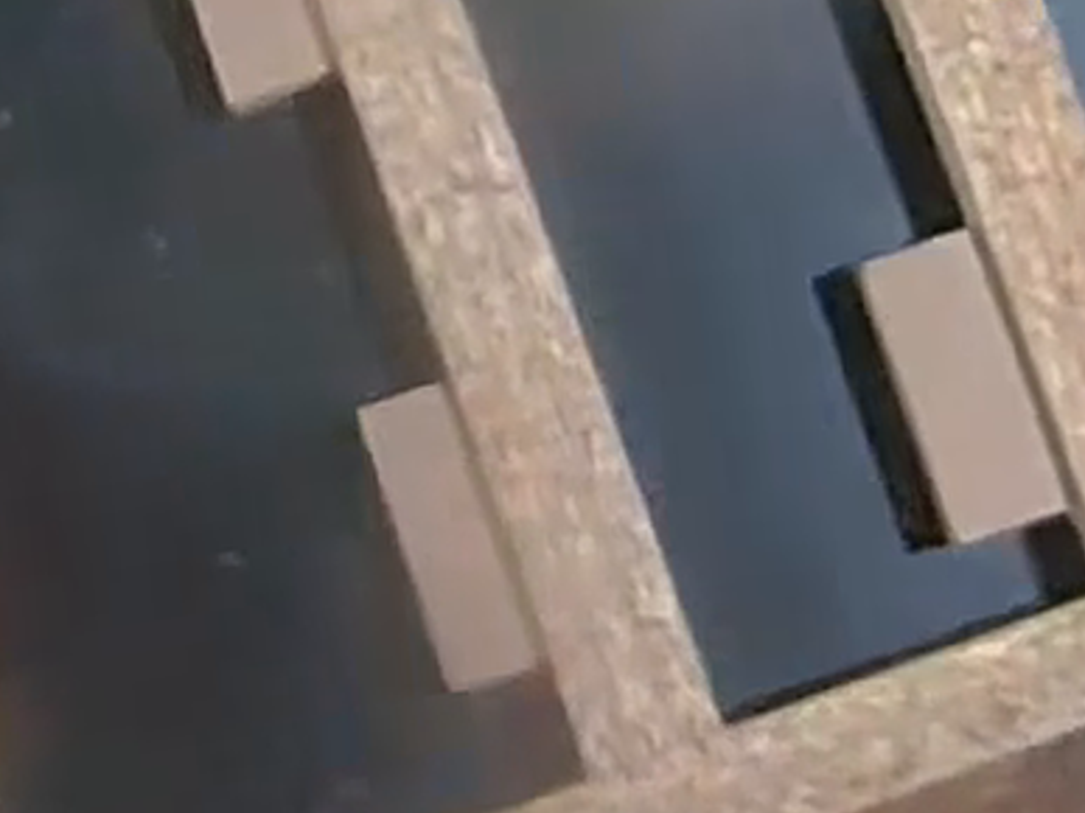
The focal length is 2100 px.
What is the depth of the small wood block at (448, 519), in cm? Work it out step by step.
Edges: (398, 395), (497, 686)
Real size: about 8.2 cm
Apparent size = sqrt((497 - 398)^2 + (686 - 395)^2) = 307 px
Distance from the camera = focal length * real size / apparent size = 2100 * 8.2 / 307 = 56.1 cm
